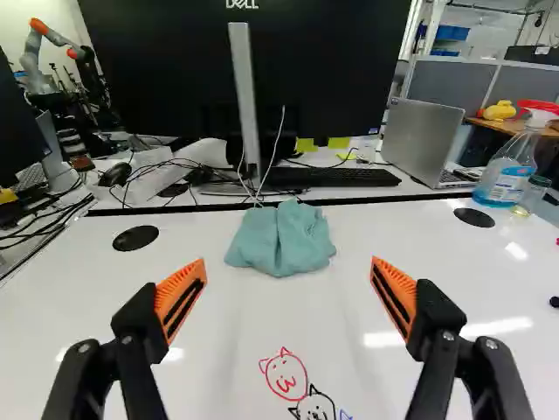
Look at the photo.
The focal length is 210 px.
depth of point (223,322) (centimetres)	31
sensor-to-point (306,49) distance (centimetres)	49
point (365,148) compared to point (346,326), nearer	point (346,326)
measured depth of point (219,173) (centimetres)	72
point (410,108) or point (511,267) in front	point (511,267)
